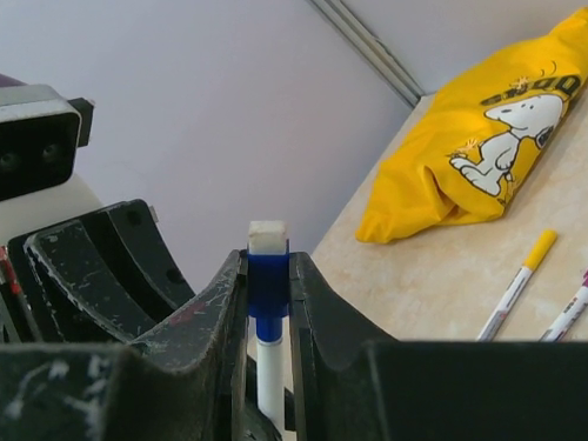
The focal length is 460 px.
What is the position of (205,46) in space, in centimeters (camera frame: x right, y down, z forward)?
(-14.9, -29.3, 76.2)

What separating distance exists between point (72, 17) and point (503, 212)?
0.668 m

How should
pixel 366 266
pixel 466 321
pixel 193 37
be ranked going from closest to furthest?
pixel 466 321, pixel 366 266, pixel 193 37

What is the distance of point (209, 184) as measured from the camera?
0.776 m

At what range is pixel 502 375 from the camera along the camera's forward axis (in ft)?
0.112

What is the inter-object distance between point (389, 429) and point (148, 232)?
0.622ft

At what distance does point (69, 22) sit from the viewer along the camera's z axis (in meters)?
0.684

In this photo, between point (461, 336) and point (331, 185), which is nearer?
point (461, 336)

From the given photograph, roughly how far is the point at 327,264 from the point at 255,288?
0.588m

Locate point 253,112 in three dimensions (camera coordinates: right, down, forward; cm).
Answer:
(-7.1, -18.9, 79.9)

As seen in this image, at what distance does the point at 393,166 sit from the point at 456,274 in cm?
21.1

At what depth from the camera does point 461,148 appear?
493mm

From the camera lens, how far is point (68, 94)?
69.0 cm

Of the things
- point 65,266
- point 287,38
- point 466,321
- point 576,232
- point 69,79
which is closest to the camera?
point 65,266

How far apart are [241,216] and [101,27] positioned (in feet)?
1.232

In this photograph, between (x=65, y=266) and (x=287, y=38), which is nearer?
(x=65, y=266)

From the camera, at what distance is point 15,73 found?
0.662 meters

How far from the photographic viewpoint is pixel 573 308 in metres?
0.353

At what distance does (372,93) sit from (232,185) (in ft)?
1.082

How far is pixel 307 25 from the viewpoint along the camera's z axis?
0.830m

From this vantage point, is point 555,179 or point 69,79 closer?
point 555,179

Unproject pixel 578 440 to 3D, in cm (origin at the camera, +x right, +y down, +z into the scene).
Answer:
(1.9, 1.5, 3.2)

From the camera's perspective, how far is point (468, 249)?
497 millimetres
